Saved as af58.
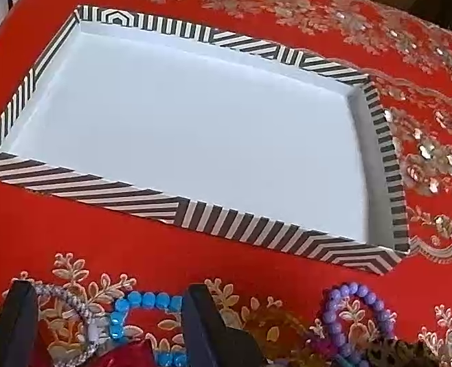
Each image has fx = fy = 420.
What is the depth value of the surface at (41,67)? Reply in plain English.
34.2 cm, roughly.
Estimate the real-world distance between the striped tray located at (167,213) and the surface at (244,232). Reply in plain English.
Approximately 5.6 cm.
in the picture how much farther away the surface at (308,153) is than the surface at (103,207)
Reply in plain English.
Around 9.3 cm, I think.
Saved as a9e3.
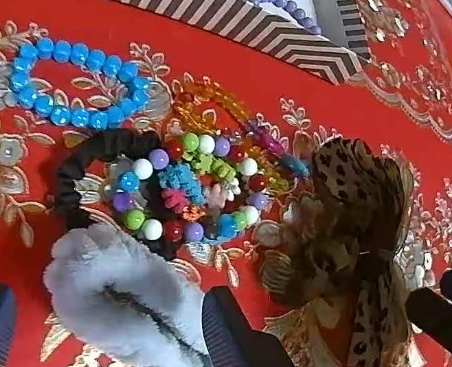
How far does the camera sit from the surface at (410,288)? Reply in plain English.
Roughly 29.3 cm from the viewpoint.
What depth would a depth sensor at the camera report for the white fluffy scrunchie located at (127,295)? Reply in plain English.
Around 13.2 cm.
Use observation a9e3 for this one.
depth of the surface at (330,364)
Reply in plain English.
Roughly 23.1 cm.
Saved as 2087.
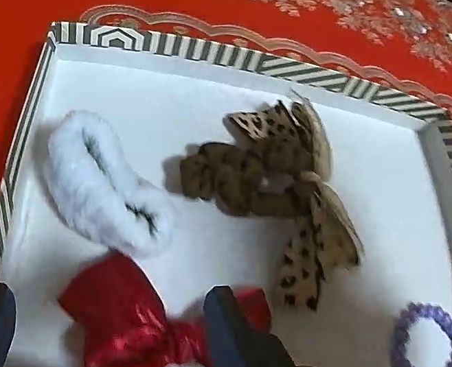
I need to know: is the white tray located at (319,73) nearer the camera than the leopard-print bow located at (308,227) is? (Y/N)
N
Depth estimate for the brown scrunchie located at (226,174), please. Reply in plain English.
The brown scrunchie located at (226,174) sits about 24.1 cm away.
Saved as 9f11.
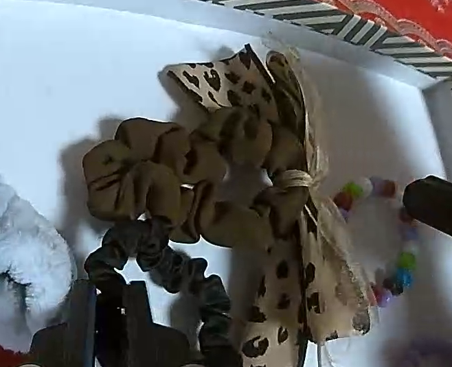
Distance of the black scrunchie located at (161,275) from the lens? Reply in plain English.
Close to 14.6 cm.
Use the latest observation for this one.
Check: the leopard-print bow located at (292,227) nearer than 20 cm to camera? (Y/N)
Y
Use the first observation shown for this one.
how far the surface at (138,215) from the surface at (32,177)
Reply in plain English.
About 8.2 cm.
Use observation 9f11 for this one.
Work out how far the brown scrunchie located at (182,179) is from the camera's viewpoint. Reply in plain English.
About 14.7 cm from the camera.
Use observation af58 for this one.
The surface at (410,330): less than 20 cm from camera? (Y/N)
N
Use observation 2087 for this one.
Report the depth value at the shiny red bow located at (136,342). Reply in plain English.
Its depth is about 18.2 cm.
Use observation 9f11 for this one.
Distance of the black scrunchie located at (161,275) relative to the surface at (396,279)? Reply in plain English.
approx 12.3 cm
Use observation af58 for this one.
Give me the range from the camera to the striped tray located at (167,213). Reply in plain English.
29.4 cm or so.
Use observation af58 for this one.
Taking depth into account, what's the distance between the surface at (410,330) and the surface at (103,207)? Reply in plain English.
About 26.2 cm, straight-line.
